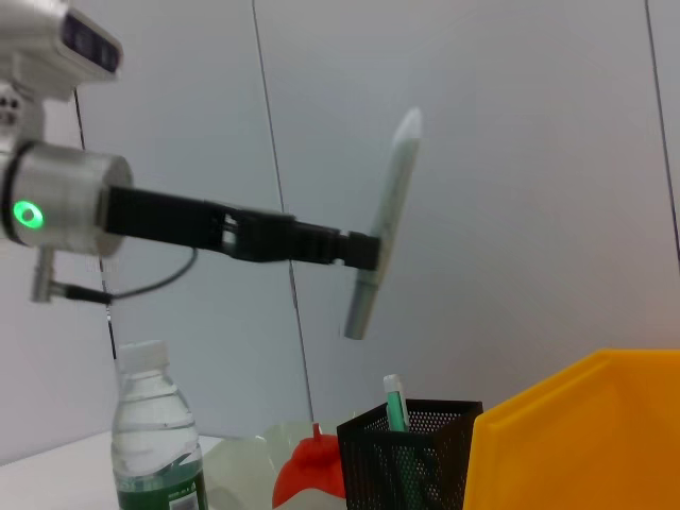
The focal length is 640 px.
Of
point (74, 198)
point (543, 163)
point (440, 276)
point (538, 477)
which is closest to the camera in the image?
point (74, 198)

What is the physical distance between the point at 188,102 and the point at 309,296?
1.007 ft

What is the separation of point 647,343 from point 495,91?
24.0cm

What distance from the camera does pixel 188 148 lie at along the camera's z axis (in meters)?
0.837

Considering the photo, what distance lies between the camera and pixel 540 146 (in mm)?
536

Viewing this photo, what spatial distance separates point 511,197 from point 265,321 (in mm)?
356

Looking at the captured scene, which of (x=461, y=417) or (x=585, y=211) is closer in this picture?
(x=461, y=417)

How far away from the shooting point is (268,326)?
2.560 ft

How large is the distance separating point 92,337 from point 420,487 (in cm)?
74.0

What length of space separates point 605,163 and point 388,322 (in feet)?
0.859

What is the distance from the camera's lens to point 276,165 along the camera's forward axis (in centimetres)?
73.7

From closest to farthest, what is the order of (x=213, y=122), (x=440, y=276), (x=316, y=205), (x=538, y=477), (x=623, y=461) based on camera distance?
(x=538, y=477), (x=623, y=461), (x=440, y=276), (x=316, y=205), (x=213, y=122)

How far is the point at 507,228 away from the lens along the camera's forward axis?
0.562 metres

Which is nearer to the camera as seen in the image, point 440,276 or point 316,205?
point 440,276

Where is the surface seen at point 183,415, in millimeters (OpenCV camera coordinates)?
(-119, 115, 469)

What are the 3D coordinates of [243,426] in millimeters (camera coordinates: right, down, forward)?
(-133, 219, 832)

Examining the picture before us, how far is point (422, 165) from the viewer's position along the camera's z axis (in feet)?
1.999

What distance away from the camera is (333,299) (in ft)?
2.314

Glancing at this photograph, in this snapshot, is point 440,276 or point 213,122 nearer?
point 440,276

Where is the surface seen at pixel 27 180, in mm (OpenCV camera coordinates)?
(-168, -40, 342)

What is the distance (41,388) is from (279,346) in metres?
0.393

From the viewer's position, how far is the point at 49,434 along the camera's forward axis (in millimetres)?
925

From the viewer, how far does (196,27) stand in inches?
31.55
